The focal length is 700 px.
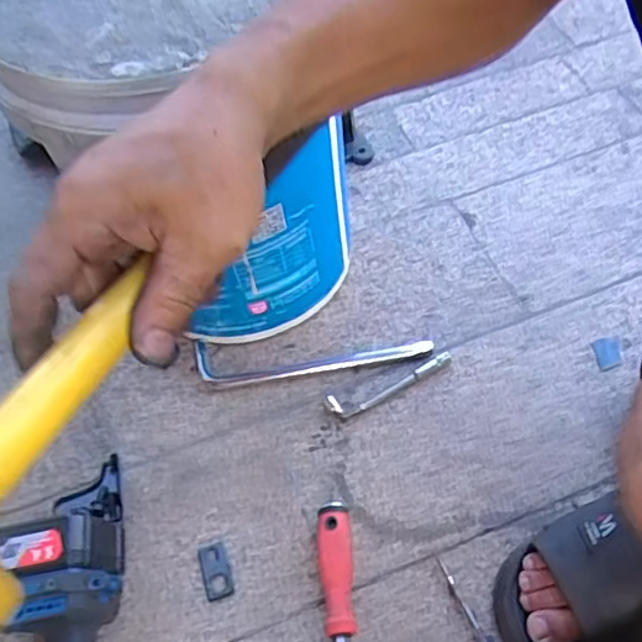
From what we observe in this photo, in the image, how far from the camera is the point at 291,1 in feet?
1.03

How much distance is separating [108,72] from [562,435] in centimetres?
48.9

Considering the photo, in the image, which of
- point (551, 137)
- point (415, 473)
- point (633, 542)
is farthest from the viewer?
point (551, 137)

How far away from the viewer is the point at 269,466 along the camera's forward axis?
2.204 ft

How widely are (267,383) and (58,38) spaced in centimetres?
35.0

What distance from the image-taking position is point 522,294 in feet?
2.49

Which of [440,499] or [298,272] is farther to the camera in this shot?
[298,272]

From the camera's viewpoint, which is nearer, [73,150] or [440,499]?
[73,150]

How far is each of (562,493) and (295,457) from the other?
0.26 metres

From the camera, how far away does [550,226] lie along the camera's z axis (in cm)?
80.8

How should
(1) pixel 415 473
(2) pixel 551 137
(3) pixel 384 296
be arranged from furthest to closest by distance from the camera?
(2) pixel 551 137 > (3) pixel 384 296 > (1) pixel 415 473

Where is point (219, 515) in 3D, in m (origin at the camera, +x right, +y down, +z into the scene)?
(-0.094, 0.184, 0.650)

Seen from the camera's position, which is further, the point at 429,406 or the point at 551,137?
the point at 551,137

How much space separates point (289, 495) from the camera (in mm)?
651

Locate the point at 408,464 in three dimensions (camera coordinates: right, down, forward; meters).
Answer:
(0.085, 0.140, 0.657)

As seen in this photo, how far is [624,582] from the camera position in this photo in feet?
1.69

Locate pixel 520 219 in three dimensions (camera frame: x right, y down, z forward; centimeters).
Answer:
(23.7, -11.8, 81.9)

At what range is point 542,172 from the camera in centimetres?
86.5

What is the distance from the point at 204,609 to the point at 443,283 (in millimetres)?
423

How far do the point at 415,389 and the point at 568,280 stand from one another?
0.723 feet

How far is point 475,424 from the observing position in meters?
0.67

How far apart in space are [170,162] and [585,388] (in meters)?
0.53

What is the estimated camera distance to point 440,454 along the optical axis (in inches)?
25.92
